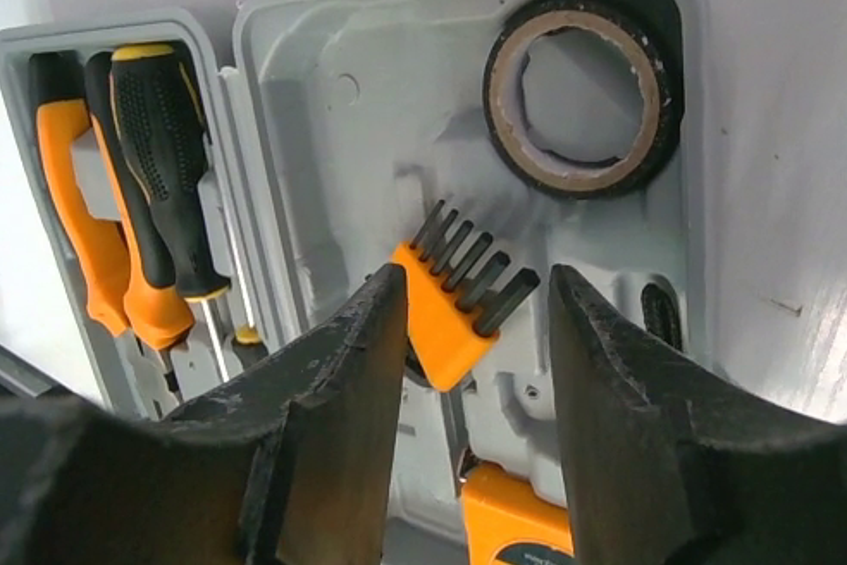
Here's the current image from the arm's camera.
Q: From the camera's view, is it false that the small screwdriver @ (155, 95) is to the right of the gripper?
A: Yes.
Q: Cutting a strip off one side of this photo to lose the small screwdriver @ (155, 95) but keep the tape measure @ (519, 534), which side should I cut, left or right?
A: Left.
